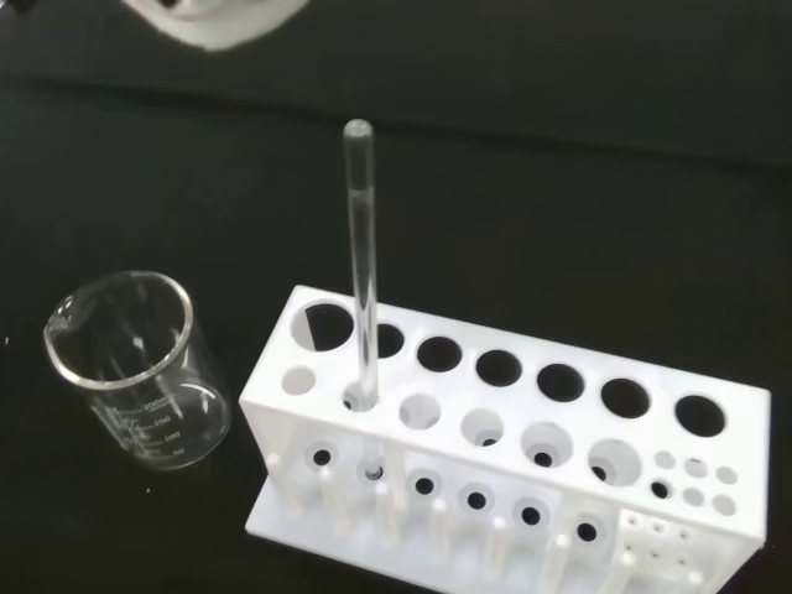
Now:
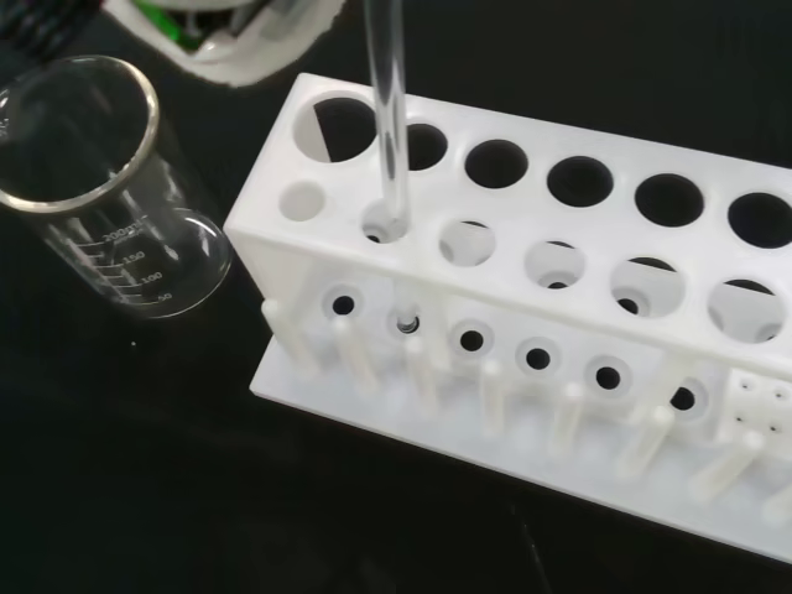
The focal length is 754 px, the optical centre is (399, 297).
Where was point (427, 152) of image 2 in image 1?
[390, 344]
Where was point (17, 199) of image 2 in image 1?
[79, 377]
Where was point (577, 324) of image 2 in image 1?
[499, 473]
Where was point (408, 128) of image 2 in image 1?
[378, 327]
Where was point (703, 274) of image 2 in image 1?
[585, 435]
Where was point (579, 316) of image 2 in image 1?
[500, 466]
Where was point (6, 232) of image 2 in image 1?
[41, 397]
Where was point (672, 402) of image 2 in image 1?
[579, 534]
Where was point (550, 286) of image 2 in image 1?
[482, 443]
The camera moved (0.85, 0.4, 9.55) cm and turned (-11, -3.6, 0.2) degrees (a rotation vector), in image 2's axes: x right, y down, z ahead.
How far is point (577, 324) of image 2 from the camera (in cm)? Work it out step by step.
Same point in image 1: (499, 473)
Lens distortion: small
Without the rotation = (499, 473) rotated by (11, 3.6, -0.2) degrees = (545, 326)
Shift in x = 545 - 577 = -32 px
Pixels from centre = 545 - 399 = 146 px
Depth = (focal length * move right - pixels from centre * move ahead) / shift = (754 * 0.85 - 146 * 9.55) / (-32) = (640.9 - 1394.3) / (-32) = -753.4 / (-32) = 23.5 cm
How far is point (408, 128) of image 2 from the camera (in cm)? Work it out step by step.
Same point in image 1: (378, 327)
Lens distortion: small
Without the rotation = (378, 327) rotated by (11, 3.6, -0.2) degrees = (425, 181)
Shift in y = 181 - 128 = 53 px
Pixels from centre = 181 - 297 = -116 px
Depth = (focal length * move down - pixels from centre * move ahead) / shift = (754 * 0.4 - (-116) * 9.55) / 53 = (301.6 - (-1107.8)) / 53 = 1409.4 / 53 = 26.6 cm
